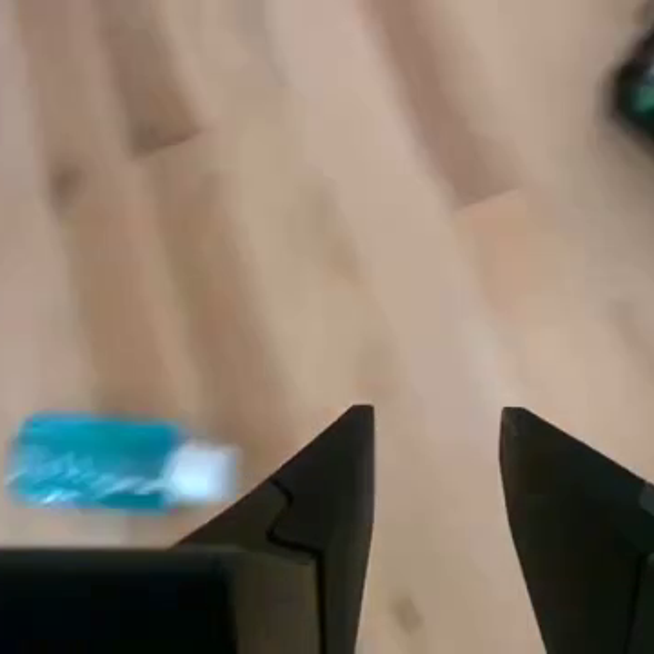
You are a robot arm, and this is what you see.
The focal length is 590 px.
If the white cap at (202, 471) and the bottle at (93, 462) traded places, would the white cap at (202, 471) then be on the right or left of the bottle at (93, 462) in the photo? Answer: Left.
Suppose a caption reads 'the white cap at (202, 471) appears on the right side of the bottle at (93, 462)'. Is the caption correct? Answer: Yes.
